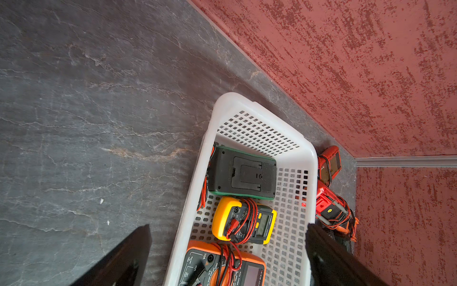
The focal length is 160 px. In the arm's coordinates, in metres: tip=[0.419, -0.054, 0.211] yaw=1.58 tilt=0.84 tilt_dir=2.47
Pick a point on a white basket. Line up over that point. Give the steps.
White basket: pixel (195, 197)
Going straight down, the gripper lands at: (155, 193)
Gap right in the image ~ 0.020 m
Gap up in the image ~ 0.005 m (measured in the arm's xy plane; from this camera angle, the point appears below the landing spot)
Image right, in the arm's axes = (cos(yaw), sin(yaw)) = (cos(1.58), sin(1.58)) = (-0.009, 1.000)
Image up, in the arm's axes = (-sin(yaw), cos(yaw)) = (-1.000, -0.009)
Move = gap right * image right + gap up * image up = 0.020 * (-0.009, 1.000) + 0.005 * (-1.000, -0.009) = (-0.005, 0.020) m
Target = tip + move = (0.419, -0.054) + (-0.005, 0.020) = (0.414, -0.034) m
Length of the move = sqrt((-0.005)**2 + 0.020**2) = 0.021 m
Lined up before the move (within 0.02 m)? 0.021 >= 0.02, so no
